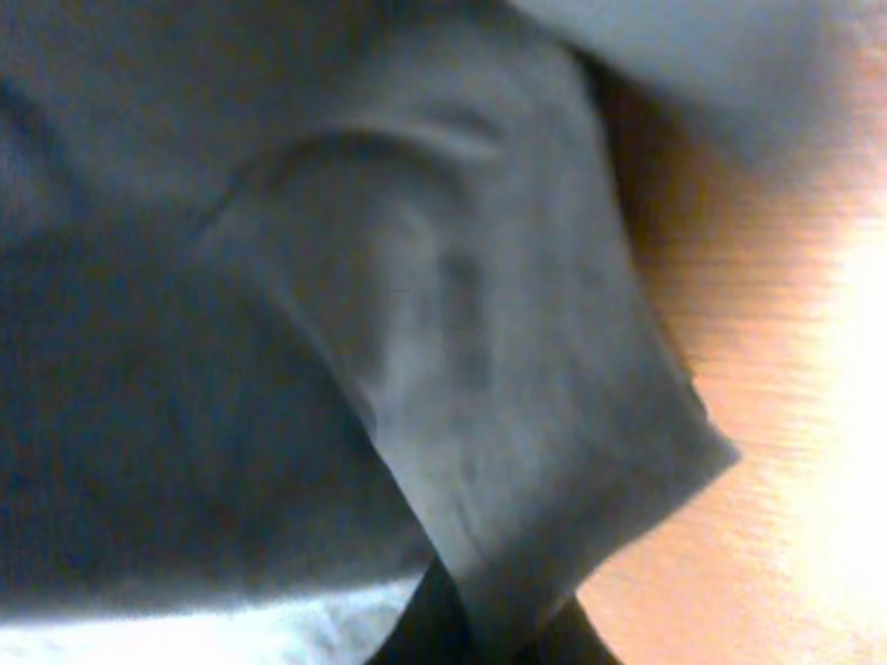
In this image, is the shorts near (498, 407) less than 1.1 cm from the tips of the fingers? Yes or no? No.
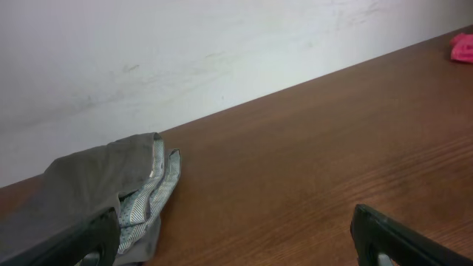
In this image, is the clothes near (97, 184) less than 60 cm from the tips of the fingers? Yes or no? Yes.
